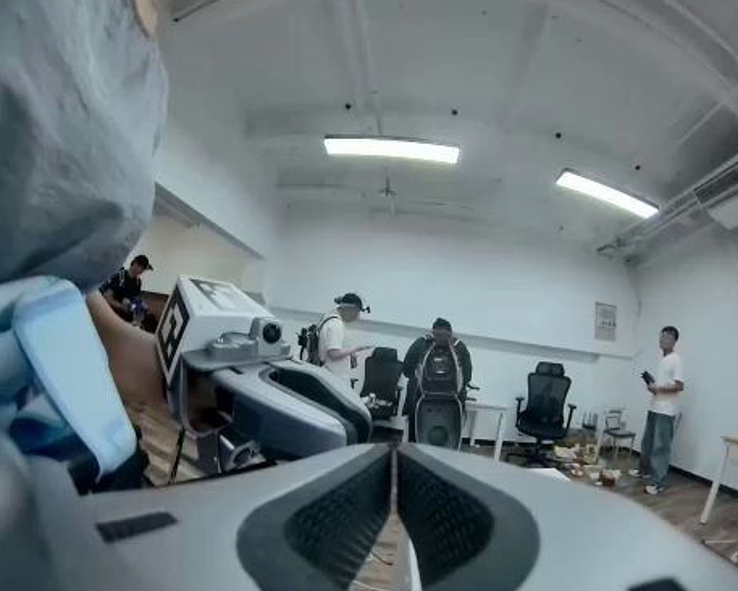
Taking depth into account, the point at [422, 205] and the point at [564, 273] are 2.22 m apart.
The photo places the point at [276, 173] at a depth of 3.35 m.
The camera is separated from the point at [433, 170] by 2.80 m.
